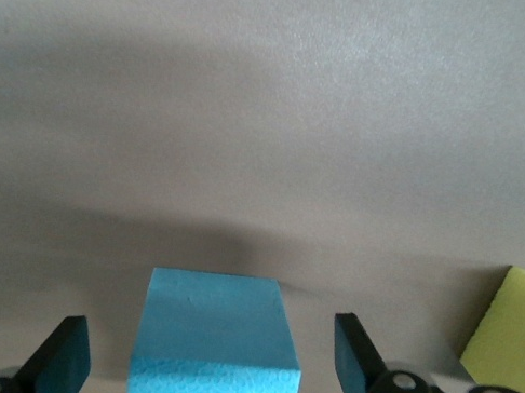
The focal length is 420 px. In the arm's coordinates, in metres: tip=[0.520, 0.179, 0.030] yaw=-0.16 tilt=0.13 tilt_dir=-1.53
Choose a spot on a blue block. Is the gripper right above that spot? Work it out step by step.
Blue block: at (214, 360)
Spot straight below the gripper: (212, 320)
Gap right in the picture ≈ 0.002 m
Gap up in the picture ≈ 0.002 m
Picture right, in the arm's axes = (cos(yaw), sin(yaw)) = (cos(-0.16), sin(-0.16)) = (0.987, -0.159)
Picture up, in the arm's axes = (-sin(yaw), cos(yaw)) = (0.159, 0.987)
Move = gap right * picture right + gap up * picture up = 0.002 * (0.987, -0.159) + 0.002 * (0.159, 0.987) = (0.002, 0.002) m
New position = tip + move = (0.520, 0.179) + (0.002, 0.002) = (0.522, 0.181) m
Length of the move = sqrt(0.002^2 + 0.002^2) = 0.003 m
Lined up (within 0.02 m)? 0.003 < 0.02, so yes
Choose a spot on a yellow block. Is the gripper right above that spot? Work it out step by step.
Yellow block: at (524, 349)
Spot straight below the gripper: (212, 320)
Gap right in the picture ≈ 0.135 m
Gap up in the picture ≈ -0.024 m
Picture right, in the arm's axes = (cos(yaw), sin(yaw)) = (cos(-0.16), sin(-0.16)) = (0.987, -0.159)
Picture up, in the arm's axes = (-sin(yaw), cos(yaw)) = (0.159, 0.987)
Move = gap right * picture right + gap up * picture up = 0.135 * (0.987, -0.159) + (-0.024) * (0.159, 0.987) = (0.129, -0.045) m
New position = tip + move = (0.520, 0.179) + (0.129, -0.045) = (0.649, 0.134) m
Length of the move = sqrt(0.129^2 + (-0.045)^2) = 0.137 m
Lined up (within 0.02 m)? 0.137 >= 0.02, so no
